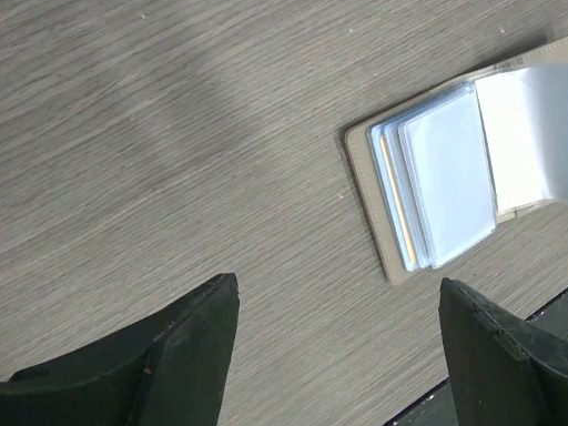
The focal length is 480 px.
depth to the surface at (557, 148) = 26.1 cm.
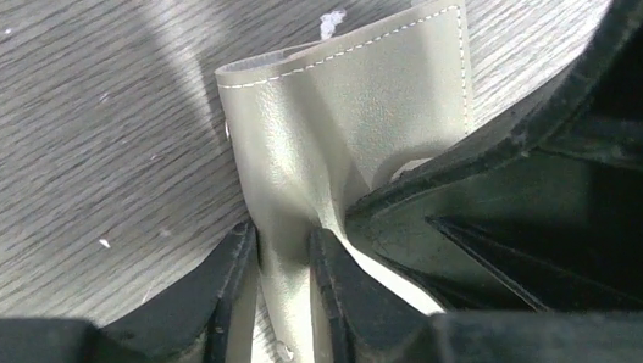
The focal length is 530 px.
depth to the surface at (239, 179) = 14.4 cm.
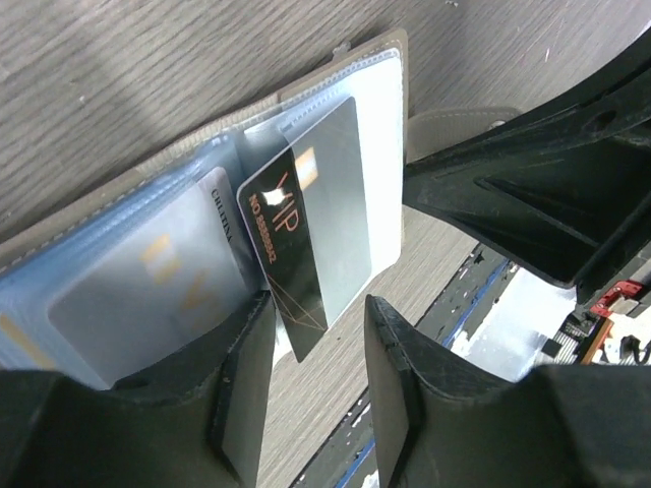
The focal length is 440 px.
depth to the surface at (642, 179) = 14.0 cm.
